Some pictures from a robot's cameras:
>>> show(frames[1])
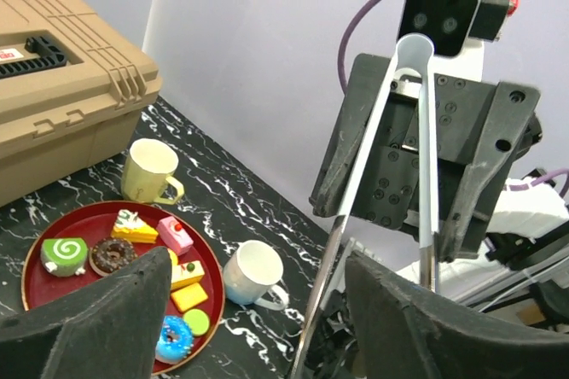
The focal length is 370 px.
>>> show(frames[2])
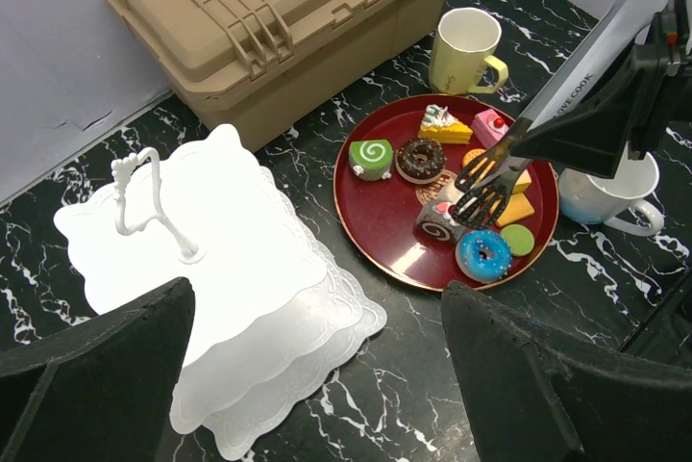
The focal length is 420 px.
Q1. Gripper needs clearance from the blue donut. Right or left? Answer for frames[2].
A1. Left.

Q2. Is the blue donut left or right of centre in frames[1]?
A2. Left.

